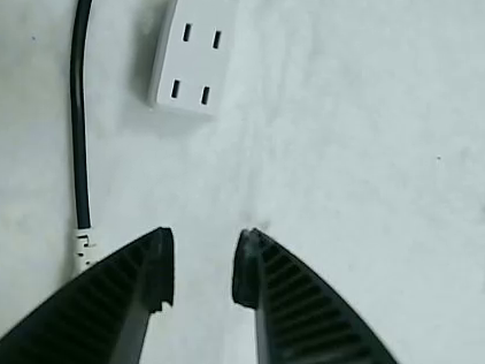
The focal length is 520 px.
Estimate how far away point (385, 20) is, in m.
0.229
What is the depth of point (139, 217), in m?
0.223
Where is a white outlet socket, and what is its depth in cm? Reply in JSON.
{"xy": [191, 47], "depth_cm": 19.7}
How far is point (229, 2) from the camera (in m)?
0.199
